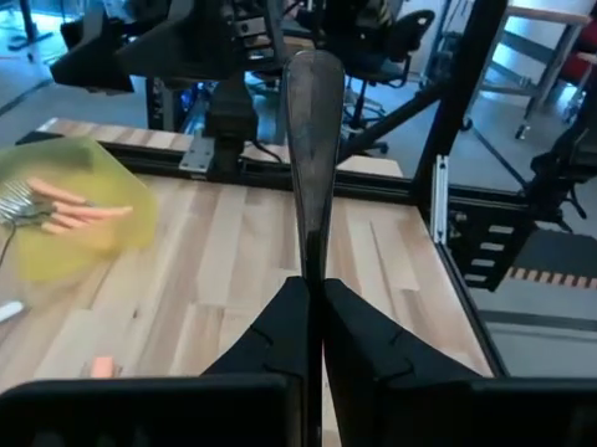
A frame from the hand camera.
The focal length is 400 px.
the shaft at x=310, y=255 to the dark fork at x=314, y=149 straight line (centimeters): 2.7
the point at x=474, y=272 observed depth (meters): 0.848
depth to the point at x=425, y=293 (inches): 22.5
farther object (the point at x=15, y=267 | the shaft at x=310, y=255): point at x=15, y=267
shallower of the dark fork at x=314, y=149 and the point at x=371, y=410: point at x=371, y=410
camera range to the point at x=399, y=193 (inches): 30.4
